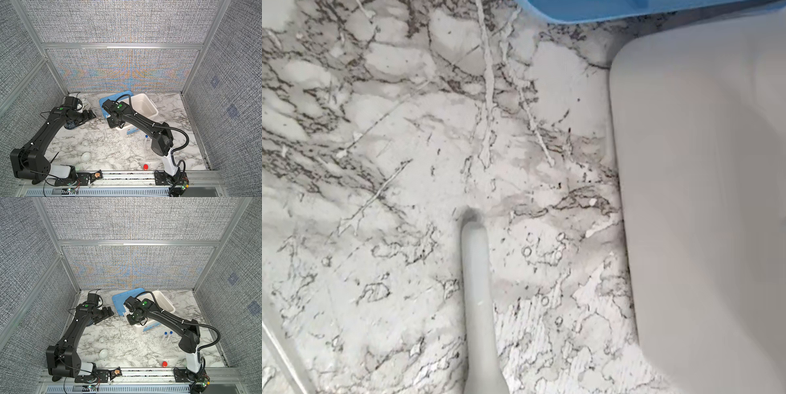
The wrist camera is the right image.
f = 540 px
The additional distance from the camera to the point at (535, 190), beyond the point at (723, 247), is 1.5 in.
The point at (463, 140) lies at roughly 10.4 in from the camera.
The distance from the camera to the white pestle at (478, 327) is 10.8 in.
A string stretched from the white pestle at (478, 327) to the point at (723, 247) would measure 4.8 in.
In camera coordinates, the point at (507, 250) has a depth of 11.3 in.
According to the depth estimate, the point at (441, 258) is 10.6 in from the camera.
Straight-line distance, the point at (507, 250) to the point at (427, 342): 2.4 in.
